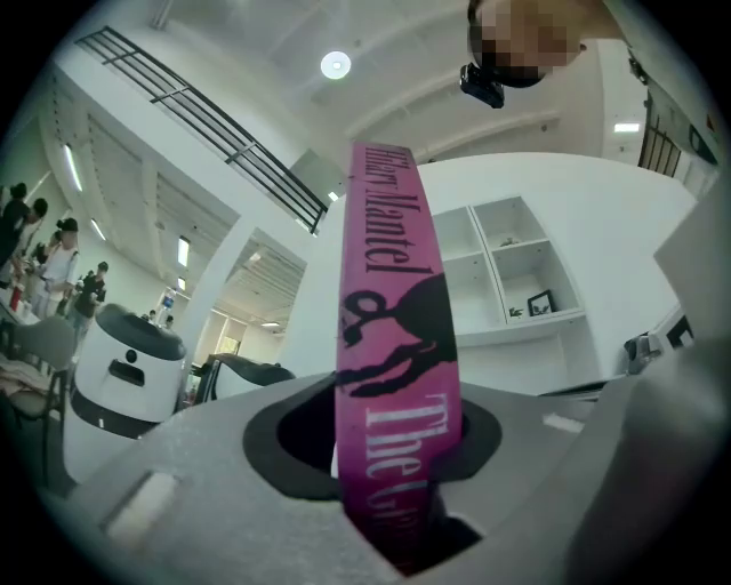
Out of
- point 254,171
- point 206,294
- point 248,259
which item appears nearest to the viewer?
point 206,294

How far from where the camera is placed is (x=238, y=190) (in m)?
1.479

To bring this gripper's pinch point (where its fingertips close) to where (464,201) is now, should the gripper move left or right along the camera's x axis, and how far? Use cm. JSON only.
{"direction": "right", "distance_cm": 74.4}

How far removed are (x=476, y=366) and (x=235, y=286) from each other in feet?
13.981

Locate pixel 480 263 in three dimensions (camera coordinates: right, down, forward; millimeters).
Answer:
(491, -114, 668)

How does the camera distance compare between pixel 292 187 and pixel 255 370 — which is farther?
pixel 292 187

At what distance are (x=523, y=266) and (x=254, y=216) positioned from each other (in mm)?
2315

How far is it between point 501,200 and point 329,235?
188.8 cm

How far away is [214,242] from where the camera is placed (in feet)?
6.976

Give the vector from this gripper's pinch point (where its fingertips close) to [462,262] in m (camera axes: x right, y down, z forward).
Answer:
(0.400, -0.171, 0.574)

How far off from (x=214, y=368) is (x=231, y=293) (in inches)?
140.76

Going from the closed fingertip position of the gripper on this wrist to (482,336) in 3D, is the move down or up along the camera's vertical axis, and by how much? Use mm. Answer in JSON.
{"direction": "down", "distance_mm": 117}

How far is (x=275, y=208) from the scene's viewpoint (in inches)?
73.39

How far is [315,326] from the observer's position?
56.89 inches

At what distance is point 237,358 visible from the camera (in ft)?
2.906

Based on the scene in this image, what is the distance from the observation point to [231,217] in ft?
5.041

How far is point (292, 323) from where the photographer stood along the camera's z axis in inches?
66.97

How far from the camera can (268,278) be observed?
2856 mm

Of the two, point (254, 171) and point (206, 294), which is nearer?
point (206, 294)

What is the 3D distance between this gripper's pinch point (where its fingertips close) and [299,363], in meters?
1.482

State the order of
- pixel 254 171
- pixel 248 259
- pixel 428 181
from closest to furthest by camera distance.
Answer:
pixel 428 181 < pixel 254 171 < pixel 248 259

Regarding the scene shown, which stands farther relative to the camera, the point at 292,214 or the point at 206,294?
the point at 292,214

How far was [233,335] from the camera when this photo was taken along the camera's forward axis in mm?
3933

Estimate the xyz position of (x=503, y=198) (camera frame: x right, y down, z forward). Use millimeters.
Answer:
(671, -453, 663)

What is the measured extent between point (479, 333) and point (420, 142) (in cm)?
475.2

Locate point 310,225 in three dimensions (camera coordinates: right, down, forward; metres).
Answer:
(-0.895, -1.001, 2.531)

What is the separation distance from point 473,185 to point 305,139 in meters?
3.439
